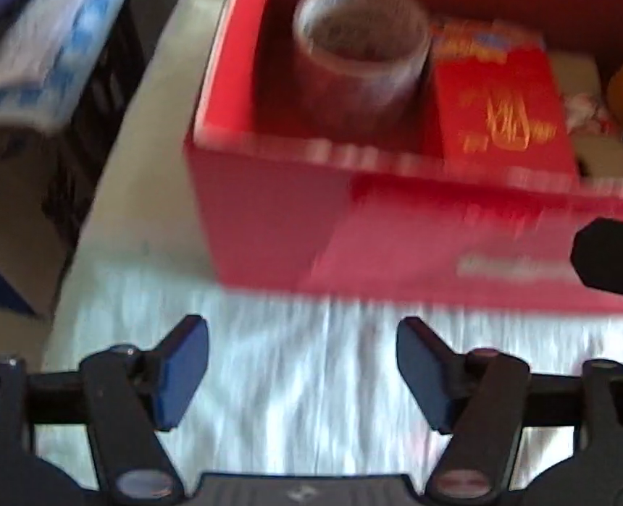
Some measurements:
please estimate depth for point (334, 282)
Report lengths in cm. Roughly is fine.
25 cm

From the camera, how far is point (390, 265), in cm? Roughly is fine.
23 cm

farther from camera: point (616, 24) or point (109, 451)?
Point (616, 24)

